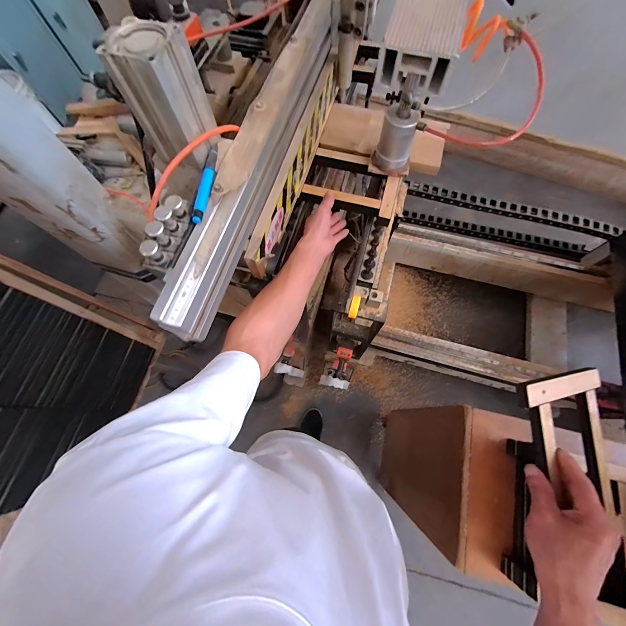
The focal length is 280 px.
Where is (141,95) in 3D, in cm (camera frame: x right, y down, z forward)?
(-18.0, -22.9, 29.5)

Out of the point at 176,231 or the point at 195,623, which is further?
the point at 176,231

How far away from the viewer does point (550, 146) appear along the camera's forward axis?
6.374ft

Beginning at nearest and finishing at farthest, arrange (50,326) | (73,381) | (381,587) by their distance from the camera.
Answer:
(381,587) → (50,326) → (73,381)

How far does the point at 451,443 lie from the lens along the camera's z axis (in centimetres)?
67.2

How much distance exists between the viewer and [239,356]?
13.75 inches

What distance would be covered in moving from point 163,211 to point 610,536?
0.58 m

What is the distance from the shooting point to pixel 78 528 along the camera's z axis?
0.17 metres

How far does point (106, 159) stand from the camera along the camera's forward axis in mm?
807

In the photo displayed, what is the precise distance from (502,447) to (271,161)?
72.0cm

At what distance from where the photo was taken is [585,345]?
1479mm

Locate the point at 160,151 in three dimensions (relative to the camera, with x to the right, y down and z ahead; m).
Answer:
(-0.198, -0.210, 0.365)

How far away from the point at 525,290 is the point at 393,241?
32.38 inches

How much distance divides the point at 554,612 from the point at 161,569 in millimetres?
380

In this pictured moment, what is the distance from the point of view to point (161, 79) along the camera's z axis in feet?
0.90

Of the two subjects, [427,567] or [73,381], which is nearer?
[73,381]

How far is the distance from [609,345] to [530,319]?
0.34 m

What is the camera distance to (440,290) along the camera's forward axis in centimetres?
173.2

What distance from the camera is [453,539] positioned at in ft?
1.84

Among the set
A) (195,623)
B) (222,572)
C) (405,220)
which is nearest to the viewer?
(195,623)

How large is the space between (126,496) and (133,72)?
368 millimetres

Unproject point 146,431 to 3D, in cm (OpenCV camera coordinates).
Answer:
(-13.2, 9.4, 22.3)

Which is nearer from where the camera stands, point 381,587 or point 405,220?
point 381,587
